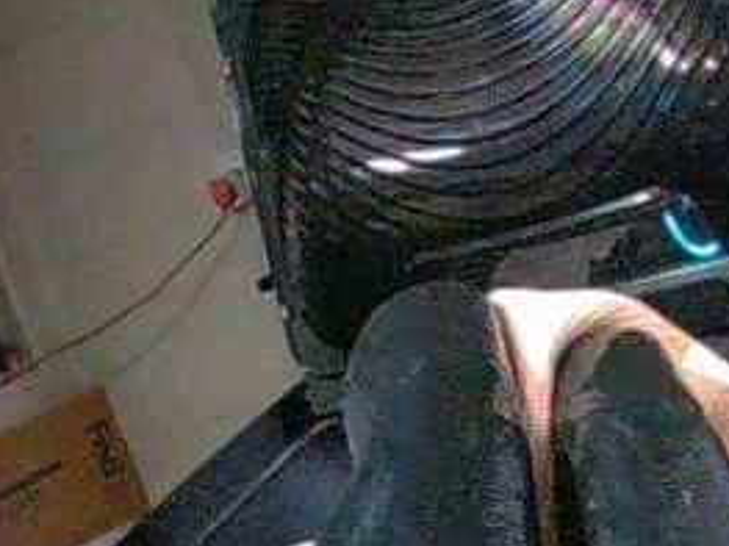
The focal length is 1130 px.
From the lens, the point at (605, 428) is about 0.075 m away.
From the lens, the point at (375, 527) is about 0.065 m away.
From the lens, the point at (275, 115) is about 0.829 m away.
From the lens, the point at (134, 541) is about 0.667 m away.
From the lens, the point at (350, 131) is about 0.795 m away.
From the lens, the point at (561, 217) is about 0.732 m away.
